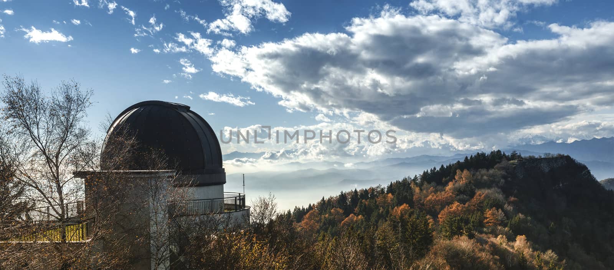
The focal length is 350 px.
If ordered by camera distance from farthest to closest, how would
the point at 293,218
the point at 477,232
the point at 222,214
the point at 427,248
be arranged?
the point at 477,232 → the point at 427,248 → the point at 293,218 → the point at 222,214

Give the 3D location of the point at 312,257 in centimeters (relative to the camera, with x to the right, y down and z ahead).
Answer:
(38, 780, 2197)

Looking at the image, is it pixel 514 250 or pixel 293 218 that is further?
pixel 514 250

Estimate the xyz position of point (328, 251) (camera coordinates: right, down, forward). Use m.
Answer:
(1.64, 8.81, 26.11)

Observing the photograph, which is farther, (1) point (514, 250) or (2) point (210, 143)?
(1) point (514, 250)

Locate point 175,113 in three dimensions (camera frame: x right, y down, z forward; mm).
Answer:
(-8893, -1450, 23328)

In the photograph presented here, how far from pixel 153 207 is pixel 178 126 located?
27.0ft

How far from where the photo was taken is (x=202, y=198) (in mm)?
22250

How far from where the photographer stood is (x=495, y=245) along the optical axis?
197 ft

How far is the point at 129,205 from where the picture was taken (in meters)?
15.4

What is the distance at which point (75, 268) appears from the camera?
41.1 ft

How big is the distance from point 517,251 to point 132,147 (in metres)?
62.6

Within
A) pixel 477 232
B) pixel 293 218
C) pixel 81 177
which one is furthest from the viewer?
pixel 477 232

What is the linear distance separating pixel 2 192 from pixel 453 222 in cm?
6792

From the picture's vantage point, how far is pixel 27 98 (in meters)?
15.7

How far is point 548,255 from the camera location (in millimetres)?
60812

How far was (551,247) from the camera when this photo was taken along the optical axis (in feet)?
237

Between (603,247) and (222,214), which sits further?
(603,247)

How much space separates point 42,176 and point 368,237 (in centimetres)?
4338

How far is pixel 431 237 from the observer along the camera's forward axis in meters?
54.0

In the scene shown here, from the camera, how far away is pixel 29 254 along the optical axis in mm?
11453

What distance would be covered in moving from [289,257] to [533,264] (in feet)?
173

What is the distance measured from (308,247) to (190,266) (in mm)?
12668
